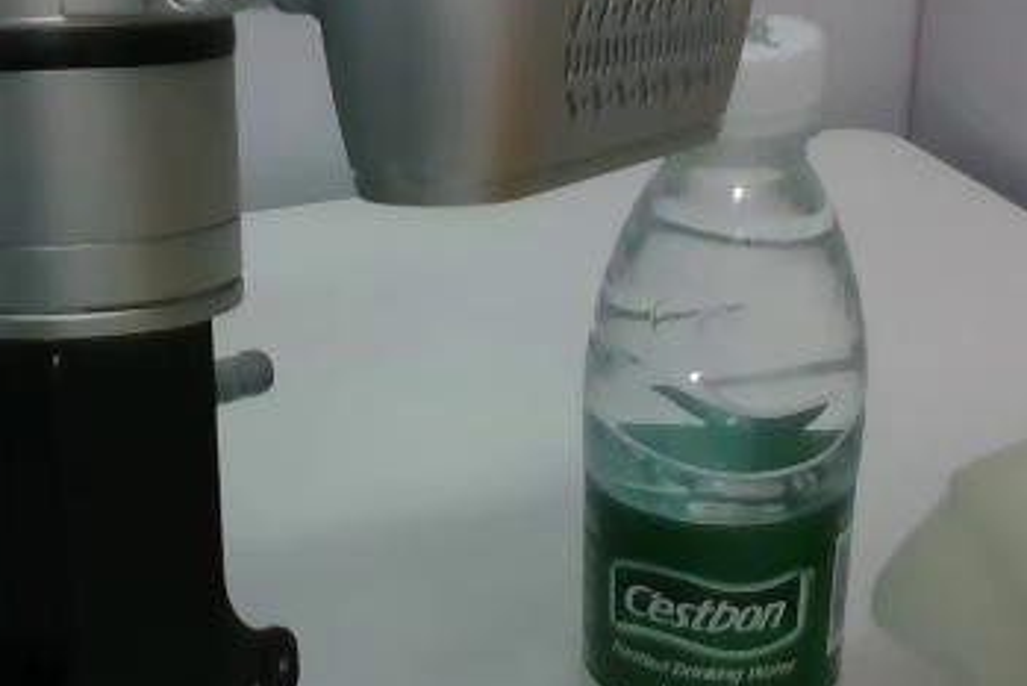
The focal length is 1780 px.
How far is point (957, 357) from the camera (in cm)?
62.1
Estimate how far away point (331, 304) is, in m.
0.703
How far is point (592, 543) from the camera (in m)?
0.404
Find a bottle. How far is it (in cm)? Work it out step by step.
Location: (728, 354)
Edge pixels: (586, 413), (863, 416)
Apparent span = sqrt((863 - 586)^2 + (416 - 413)^2) = 277 px
Real span ≈ 5.7 cm
Distance = focal length * real span / apparent span = 1780 * 5.7 / 277 = 36.6 cm
